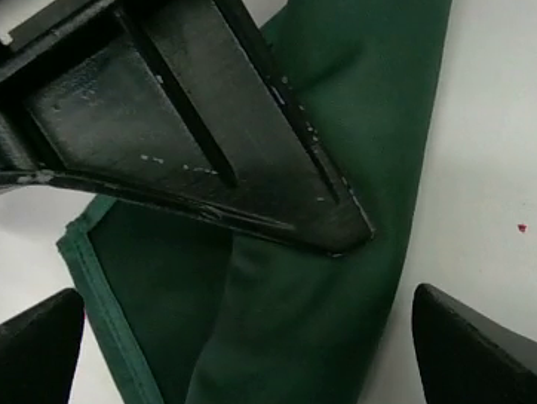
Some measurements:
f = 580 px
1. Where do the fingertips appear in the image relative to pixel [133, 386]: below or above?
Above
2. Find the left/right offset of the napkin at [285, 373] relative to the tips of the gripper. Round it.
Right: 1 centimetre
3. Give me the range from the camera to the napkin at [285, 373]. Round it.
Roughly 15 centimetres
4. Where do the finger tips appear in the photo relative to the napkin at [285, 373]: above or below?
Above
